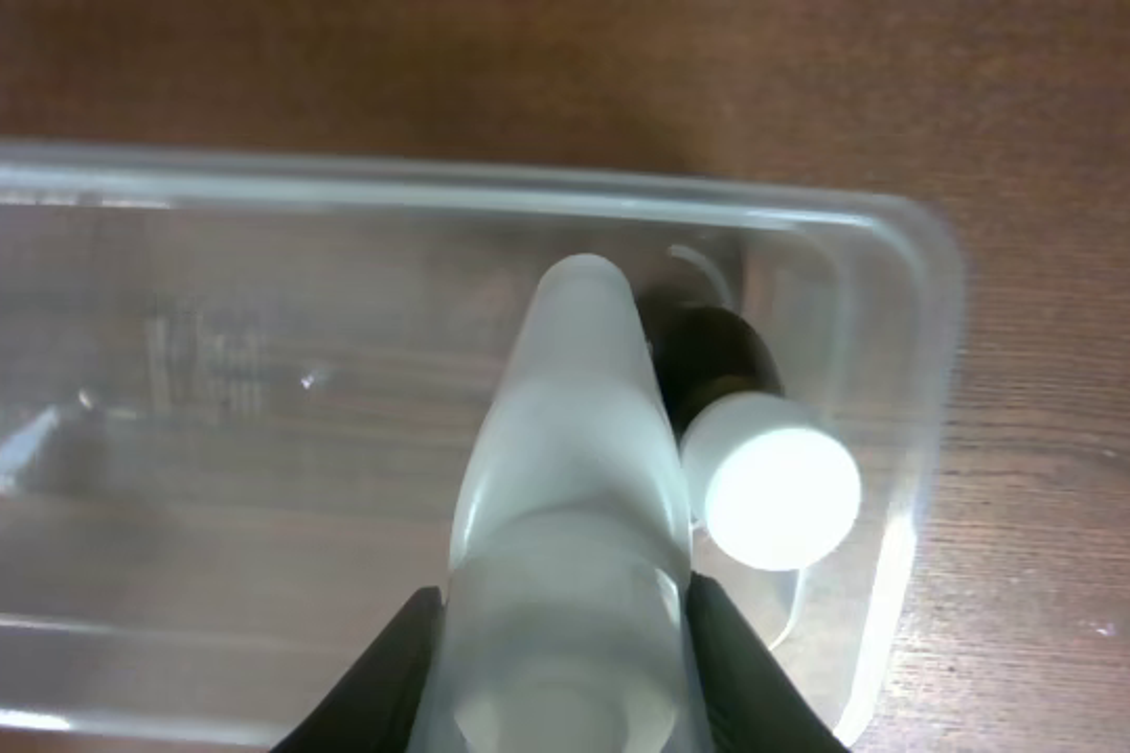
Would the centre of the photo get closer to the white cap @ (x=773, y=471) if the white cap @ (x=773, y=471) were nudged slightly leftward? yes
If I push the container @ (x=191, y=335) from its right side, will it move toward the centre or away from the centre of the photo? away from the centre
